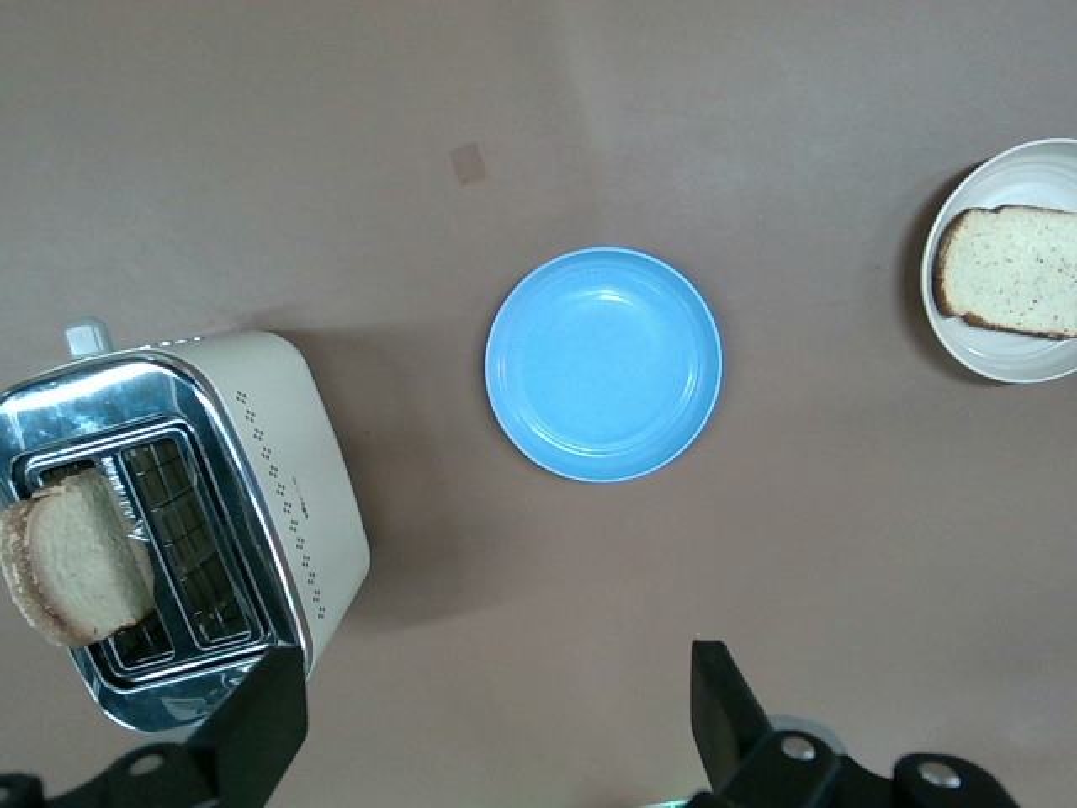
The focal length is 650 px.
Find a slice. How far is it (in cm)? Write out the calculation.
Pixel: (1003, 260)
Edges: (1004, 207), (1004, 330)
Apparent size = 330 - 207 = 123 px
Physical size ≈ 10.2 cm
Depth = focal length · physical size / apparent size = 650 · 10.2 / 123 = 53.9 cm
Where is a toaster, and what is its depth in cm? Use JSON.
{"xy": [207, 430], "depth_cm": 39.0}
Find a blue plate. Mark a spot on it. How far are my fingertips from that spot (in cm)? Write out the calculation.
Where the fingertips would meet: pixel (502, 657), depth ≈ 16.4 cm
Blue plate: pixel (603, 349), depth ≈ 55.9 cm
Ahead = object depth - fingertip depth = 55.9 - 16.4 = 39.5 cm
Right of the fingertips ≈ 6.1 cm
Down from the fingertips ≈ -11.5 cm
Distance = √(ahead² + right² + down²) = √(39.5² + 6.1² + (-11.5)²) = 41.6 cm
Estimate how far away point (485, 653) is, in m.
0.622
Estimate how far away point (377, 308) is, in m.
0.557
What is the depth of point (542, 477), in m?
0.589
